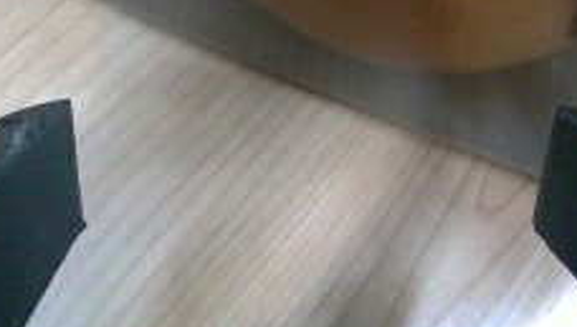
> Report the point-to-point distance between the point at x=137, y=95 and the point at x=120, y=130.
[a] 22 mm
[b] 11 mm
[b] 11 mm
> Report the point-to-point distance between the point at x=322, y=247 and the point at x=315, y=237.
3 mm
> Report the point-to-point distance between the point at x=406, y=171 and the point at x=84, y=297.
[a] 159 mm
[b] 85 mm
[b] 85 mm
